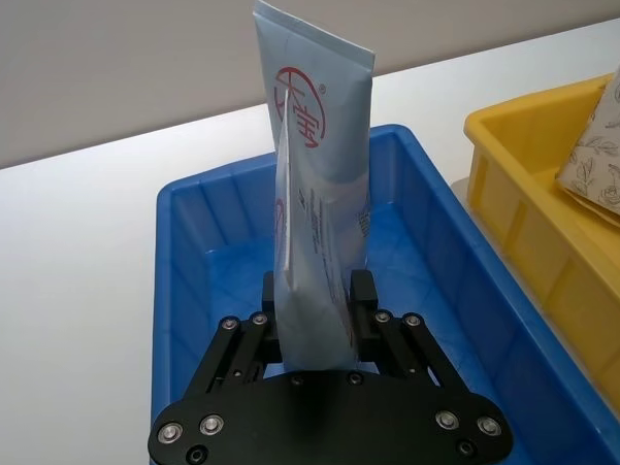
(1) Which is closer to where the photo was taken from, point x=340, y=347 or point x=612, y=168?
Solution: point x=340, y=347
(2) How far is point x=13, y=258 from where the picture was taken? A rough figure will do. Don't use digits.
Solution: thirty-three centimetres
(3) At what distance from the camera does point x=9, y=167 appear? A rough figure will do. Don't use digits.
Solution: forty-one centimetres
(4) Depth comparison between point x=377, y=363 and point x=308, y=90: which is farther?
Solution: point x=308, y=90
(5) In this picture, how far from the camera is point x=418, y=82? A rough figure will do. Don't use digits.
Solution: forty-five centimetres
